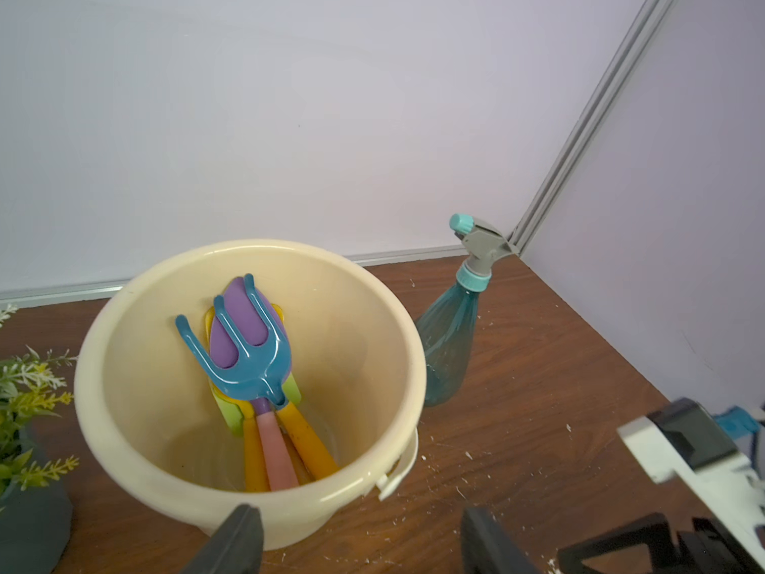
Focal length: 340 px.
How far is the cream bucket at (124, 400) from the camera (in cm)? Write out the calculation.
Real span ~ 19.6 cm
Opposite edges: (83, 342), (413, 432)
Span in the image = sqrt((413 - 83)**2 + (432 - 342)**2) = 342 px
Depth = focal length * real span / span in the image = 340 * 19.6 / 342 = 19.5 cm
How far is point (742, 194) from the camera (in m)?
0.477
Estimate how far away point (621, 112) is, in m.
0.593
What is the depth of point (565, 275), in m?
0.712
